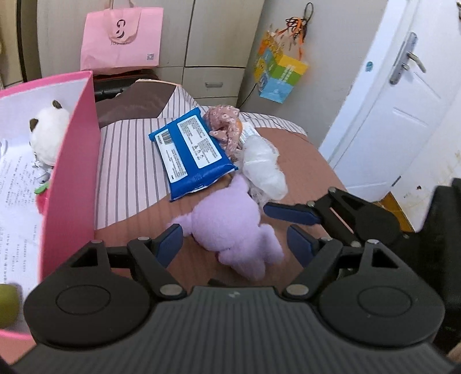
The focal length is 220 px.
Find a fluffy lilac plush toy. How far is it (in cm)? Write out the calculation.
Location: (223, 222)
Edges: (205, 197), (263, 277)
Apparent size = √((263 − 205)² + (277 − 197)²) = 99 px
Actual size ≈ 9.8 cm
Depth = focal length × actual size / apparent size = 220 × 9.8 / 99 = 21.8 cm
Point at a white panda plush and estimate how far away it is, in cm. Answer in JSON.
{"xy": [52, 122], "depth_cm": 18.8}
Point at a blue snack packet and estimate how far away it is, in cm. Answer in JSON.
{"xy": [194, 160], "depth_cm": 25.5}
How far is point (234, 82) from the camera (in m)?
1.125
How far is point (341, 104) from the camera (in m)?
0.586
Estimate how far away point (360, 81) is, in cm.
52.0
